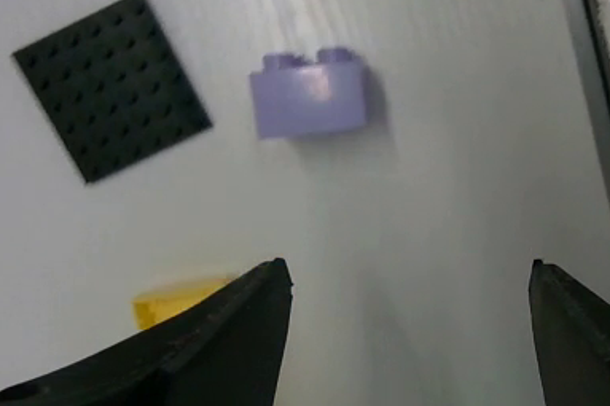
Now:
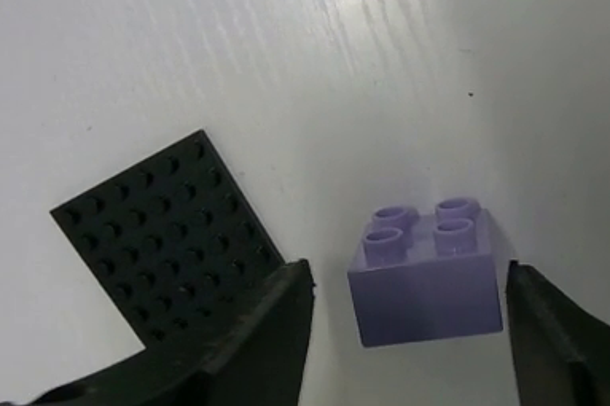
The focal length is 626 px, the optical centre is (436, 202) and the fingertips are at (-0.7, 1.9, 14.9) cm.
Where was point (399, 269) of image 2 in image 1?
[290, 73]
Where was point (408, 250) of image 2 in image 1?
[298, 65]
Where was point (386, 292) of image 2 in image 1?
[279, 90]
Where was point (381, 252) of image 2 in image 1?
[277, 63]
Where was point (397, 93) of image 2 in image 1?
out of view
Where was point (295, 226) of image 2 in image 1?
[213, 75]
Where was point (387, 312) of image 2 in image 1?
[280, 108]
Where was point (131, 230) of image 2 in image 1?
[78, 73]
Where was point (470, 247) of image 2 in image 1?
[345, 59]
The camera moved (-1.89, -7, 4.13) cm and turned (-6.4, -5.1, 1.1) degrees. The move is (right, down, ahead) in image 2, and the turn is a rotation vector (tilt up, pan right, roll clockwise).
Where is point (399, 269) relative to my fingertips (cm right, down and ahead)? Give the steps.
Same point in image 1: (290, 73)
Lens distortion: small
Corrected for the turn = (290, 73) rotated by (6.4, 5.1, -1.1) degrees = (341, 3)
Disparity in y = 3 − 269 = -266 px
Pixels from centre = 3 − 202 = -199 px
Depth = (focal length × move down − pixels from centre × move ahead) / disparity = (626 × (-7) − (-199) × 4.13) / (-266) = (-4382 − (-821.87)) / (-266) = -3560.13 / (-266) = 13.4 cm
Right of the camera = (x − centre x) × depth / focal length = (399 − 436) × 13.4 / 626 = -0.8 cm
Down from the camera = (y − centre y) × depth / focal length = (269 − 202) × 13.4 / 626 = 1.4 cm
From the fingertips = (right, down, depth) − fingertips = (-0.8, 1.4, 13.4) − (-0.7, 1.9, 14.9) = (-0.1, -0.5, -1.5) cm
Between the fingers? maybe
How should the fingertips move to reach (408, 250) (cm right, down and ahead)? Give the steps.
Same point in image 1: (298, 65)
Lens distortion: small
Corrected for the turn = (298, 65) rotated by (6.4, 5.1, -1.1) degrees = (349, -5)
Disparity in y = -5 − 250 = -255 px
Pixels from centre = -5 − 202 = -207 px
Depth = (focal length × move down − pixels from centre × move ahead) / disparity = (626 × (-7) − (-207) × 4.13) / (-255) = (-4382 − (-854.91)) / (-255) = -3527.09 / (-255) = 13.8 cm
Right of the camera = (x − centre x) × depth / focal length = (408 − 436) × 13.8 / 626 = -0.6 cm
Down from the camera = (y − centre y) × depth / focal length = (250 − 202) × 13.8 / 626 = 1.1 cm
From the fingertips = (right, down, depth) − fingertips = (-0.6, 1.1, 13.8) − (-0.7, 1.9, 14.9) = (0.1, -0.8, -1.1) cm
Between the fingers? maybe
